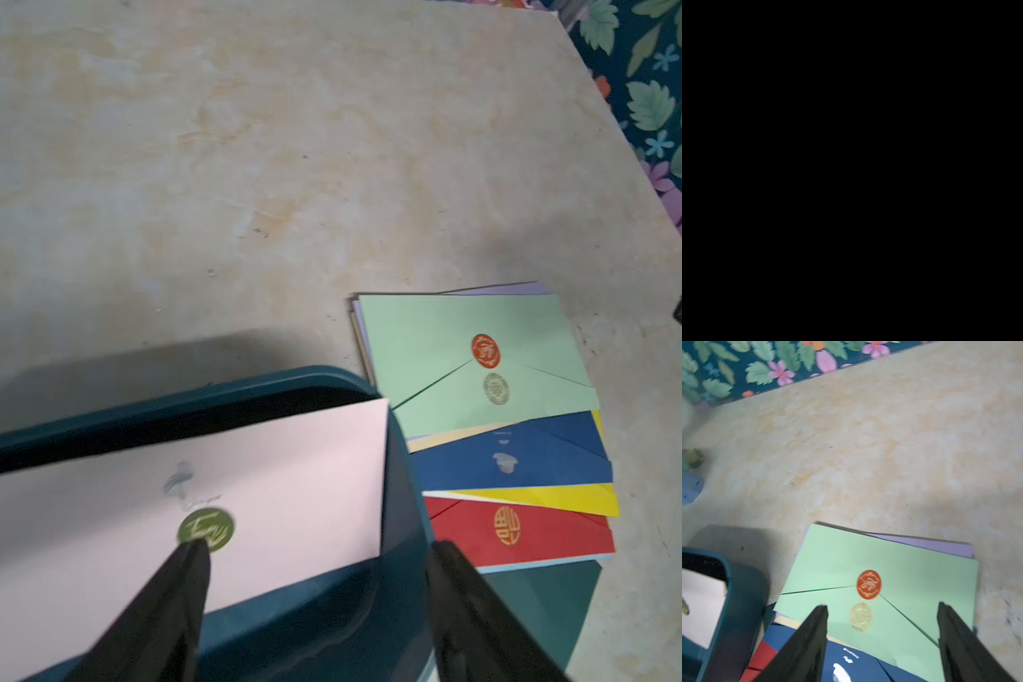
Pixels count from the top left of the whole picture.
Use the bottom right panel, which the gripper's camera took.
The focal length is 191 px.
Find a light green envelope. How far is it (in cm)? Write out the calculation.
Pixel: (890, 556)
Endpoints: (800, 547), (974, 624)
Span in the image = sqrt((974 - 800)**2 + (624 - 547)**2) = 190 px
Real span ~ 22.4 cm
Depth = focal length * real span / span in the image = 191 * 22.4 / 190 = 22.5 cm
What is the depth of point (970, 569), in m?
0.20
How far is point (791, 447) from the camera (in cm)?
37.5
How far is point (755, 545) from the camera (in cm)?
30.8
